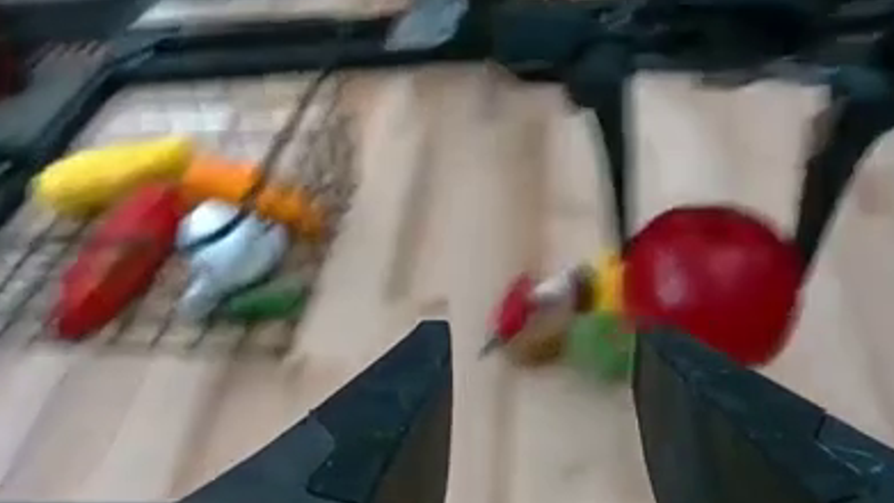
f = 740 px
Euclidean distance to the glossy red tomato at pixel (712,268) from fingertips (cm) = 17.4
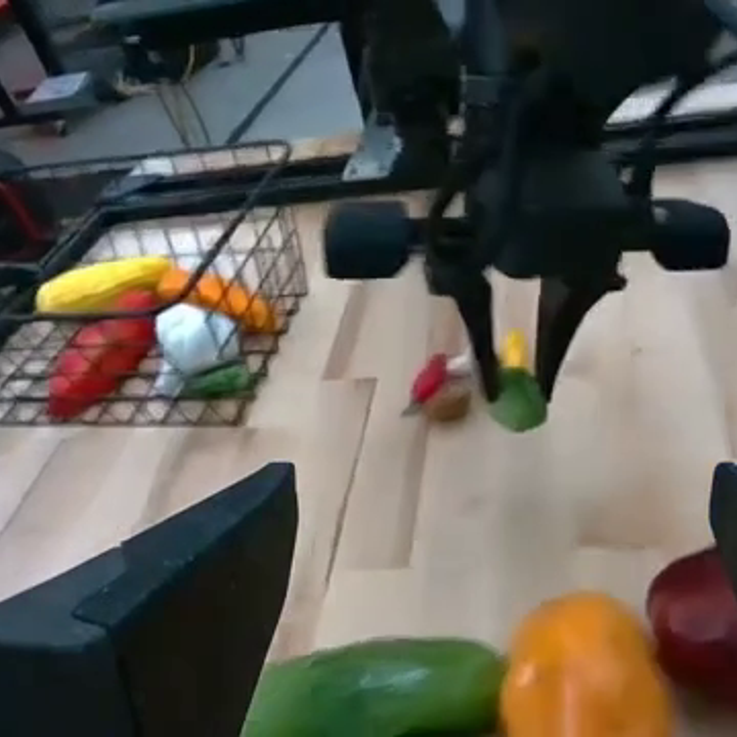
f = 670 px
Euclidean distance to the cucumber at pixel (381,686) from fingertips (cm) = 20.3
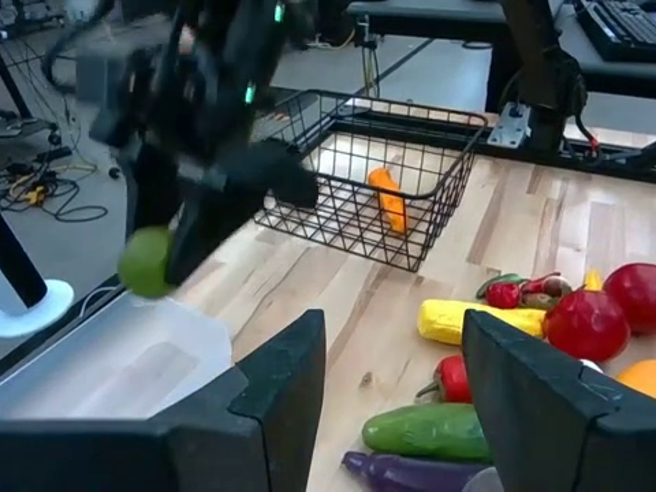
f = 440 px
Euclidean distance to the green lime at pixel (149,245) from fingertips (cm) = 22.5
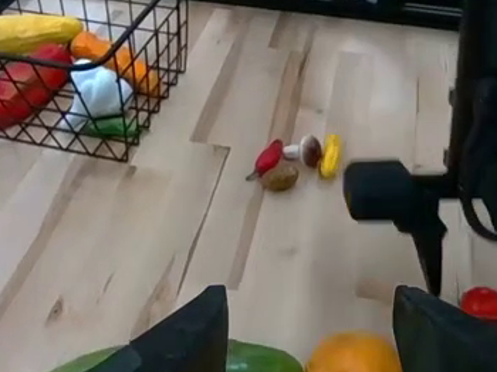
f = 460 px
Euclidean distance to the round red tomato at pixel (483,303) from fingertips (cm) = 25.4
